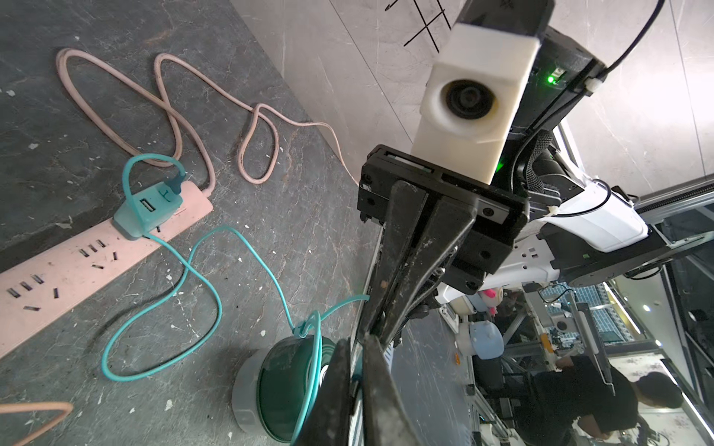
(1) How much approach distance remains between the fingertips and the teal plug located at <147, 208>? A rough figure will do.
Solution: In the pointing direction, the distance still to close between the jaws and the teal plug located at <147, 208> is 13cm.
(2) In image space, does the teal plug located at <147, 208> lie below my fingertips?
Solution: No.
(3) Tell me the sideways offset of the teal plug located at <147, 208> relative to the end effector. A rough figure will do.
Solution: Laterally, the teal plug located at <147, 208> lies away from the gripper tips by 18cm to the left.
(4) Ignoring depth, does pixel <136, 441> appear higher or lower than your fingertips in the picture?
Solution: Pixel <136, 441> is lower in the picture.
